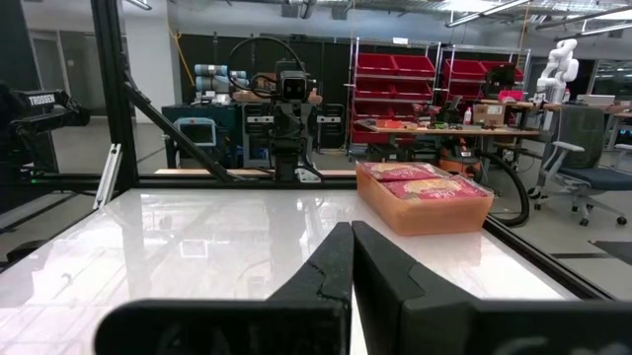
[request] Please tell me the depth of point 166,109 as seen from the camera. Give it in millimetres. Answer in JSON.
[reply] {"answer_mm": 2530}
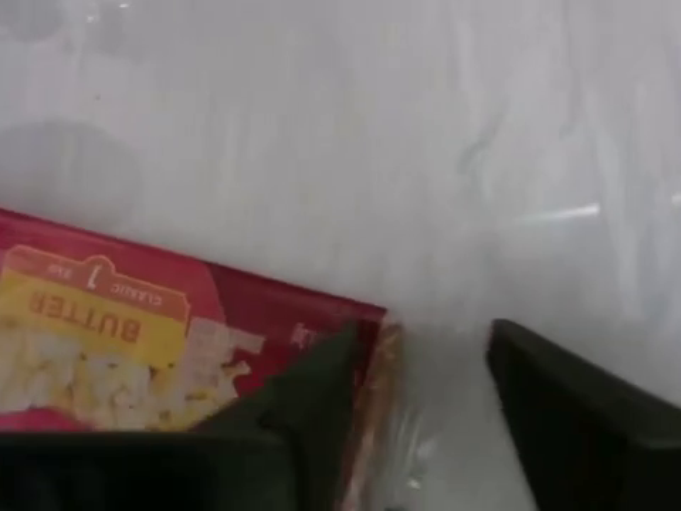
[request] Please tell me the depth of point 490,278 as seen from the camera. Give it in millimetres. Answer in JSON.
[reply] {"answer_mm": 101}
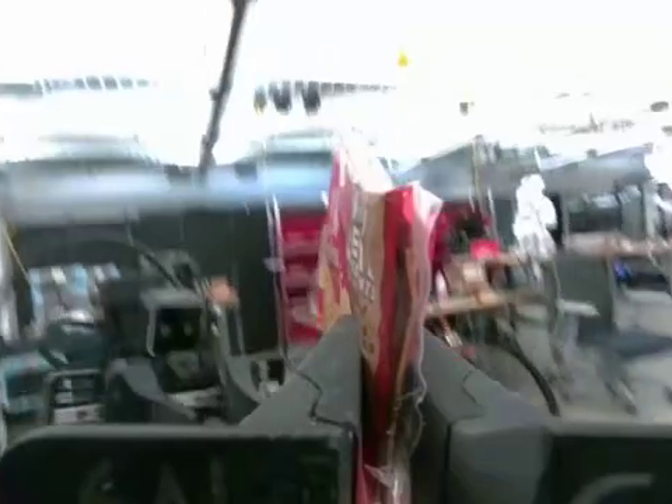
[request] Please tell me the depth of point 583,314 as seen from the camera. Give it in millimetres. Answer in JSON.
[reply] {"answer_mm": 3089}
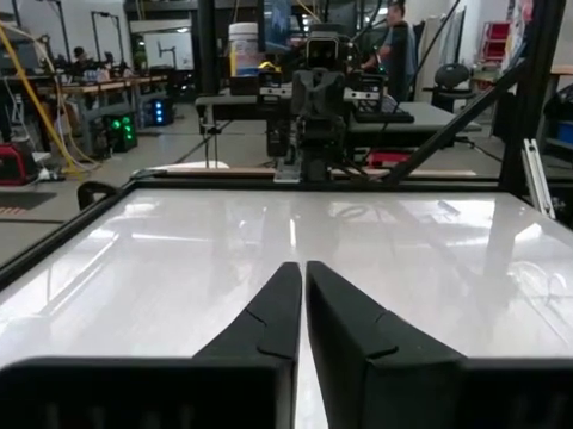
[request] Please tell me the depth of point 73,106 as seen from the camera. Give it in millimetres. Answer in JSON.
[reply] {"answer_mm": 4526}
